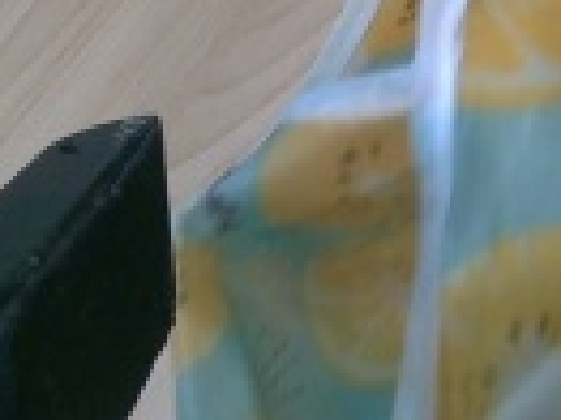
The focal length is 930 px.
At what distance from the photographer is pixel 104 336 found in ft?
0.283

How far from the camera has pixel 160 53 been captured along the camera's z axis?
0.255 m

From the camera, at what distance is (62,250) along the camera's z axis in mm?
77

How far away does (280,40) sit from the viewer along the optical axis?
245 millimetres

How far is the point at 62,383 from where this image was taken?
0.079m
